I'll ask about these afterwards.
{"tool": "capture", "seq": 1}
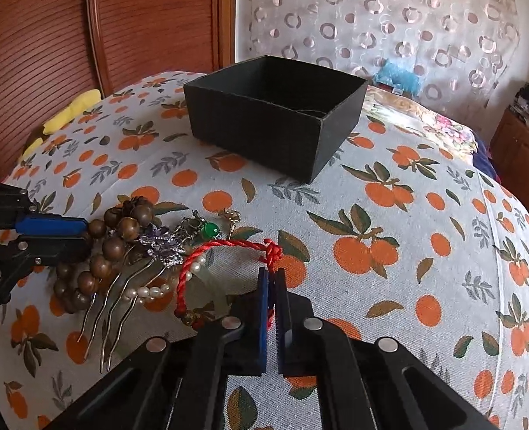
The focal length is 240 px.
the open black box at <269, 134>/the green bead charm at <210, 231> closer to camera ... green bead charm
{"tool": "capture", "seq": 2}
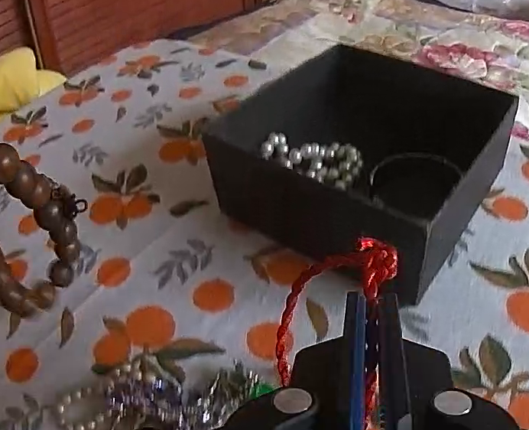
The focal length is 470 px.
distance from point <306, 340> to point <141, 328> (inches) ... 3.2
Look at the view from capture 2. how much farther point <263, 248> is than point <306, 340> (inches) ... 1.7
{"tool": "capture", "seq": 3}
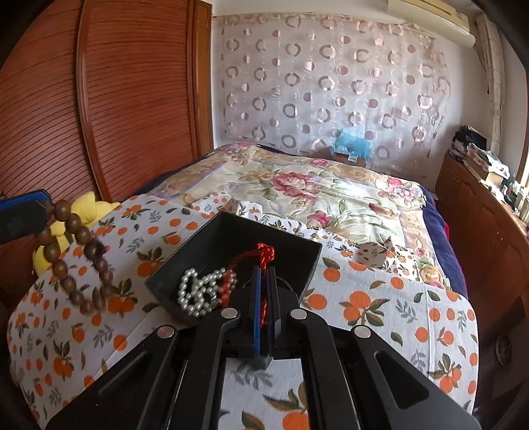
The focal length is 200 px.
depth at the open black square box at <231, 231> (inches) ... 9.5
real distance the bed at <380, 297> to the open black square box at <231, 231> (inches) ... 7.8
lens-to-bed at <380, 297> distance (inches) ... 8.0
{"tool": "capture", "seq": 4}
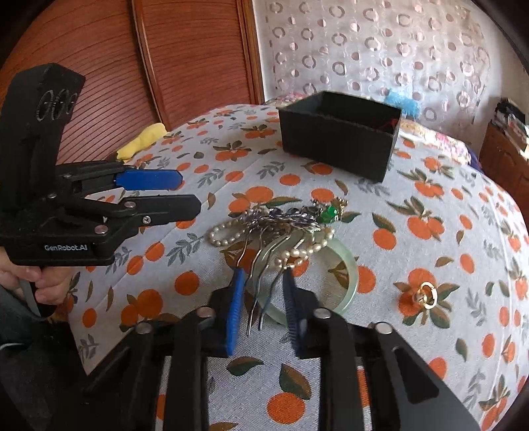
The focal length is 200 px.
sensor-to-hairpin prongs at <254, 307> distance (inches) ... 4.8
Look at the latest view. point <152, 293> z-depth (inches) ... 5.3
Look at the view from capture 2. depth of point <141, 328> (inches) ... 8.7
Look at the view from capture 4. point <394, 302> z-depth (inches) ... 4.2
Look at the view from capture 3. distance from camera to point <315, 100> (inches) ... 62.4
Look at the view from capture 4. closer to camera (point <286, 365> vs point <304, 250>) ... point <286, 365>
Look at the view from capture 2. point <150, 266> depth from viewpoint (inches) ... 9.9
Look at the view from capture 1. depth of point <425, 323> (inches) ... 4.2
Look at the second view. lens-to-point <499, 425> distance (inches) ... 2.6
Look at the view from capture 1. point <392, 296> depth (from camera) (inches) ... 4.7
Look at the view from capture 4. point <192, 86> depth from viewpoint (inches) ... 32.1
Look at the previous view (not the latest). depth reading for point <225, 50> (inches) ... 59.4
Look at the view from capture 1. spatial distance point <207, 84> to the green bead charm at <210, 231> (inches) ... 5.6
